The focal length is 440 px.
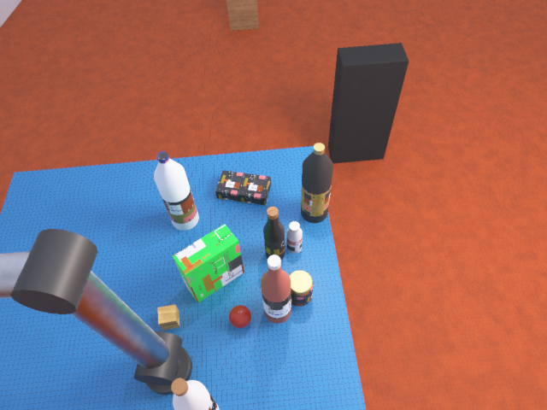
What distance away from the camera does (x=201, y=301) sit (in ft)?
4.152

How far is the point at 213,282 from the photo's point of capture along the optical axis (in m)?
1.234

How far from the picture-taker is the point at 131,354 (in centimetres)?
92.4

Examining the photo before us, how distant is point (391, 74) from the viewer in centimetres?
205.1

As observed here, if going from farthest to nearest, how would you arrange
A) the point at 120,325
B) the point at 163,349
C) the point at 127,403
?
1. the point at 127,403
2. the point at 163,349
3. the point at 120,325

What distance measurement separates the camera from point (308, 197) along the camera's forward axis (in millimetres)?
1305

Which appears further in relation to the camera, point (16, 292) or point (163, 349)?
point (163, 349)

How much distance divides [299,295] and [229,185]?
0.463m

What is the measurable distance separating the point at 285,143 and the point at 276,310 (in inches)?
64.72

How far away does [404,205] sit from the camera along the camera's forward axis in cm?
236.6

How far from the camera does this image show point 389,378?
1.862m

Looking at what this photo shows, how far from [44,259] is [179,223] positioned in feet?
2.365

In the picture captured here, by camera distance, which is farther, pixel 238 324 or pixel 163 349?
pixel 238 324

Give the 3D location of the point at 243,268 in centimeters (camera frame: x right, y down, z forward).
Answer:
(-8.9, 18.8, 129.3)

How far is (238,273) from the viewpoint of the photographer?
1.295 m

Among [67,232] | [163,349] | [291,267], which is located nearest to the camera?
[67,232]

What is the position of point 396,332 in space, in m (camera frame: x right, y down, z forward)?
(0.551, 0.574, 1.973)

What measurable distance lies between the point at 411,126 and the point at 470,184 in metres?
0.512

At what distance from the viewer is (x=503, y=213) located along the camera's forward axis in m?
2.313

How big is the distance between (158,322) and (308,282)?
42.0cm

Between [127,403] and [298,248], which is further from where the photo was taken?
[298,248]

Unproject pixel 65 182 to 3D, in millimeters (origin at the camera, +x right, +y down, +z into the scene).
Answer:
(-729, -79, 1538)

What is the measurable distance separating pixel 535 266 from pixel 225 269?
167.9 centimetres
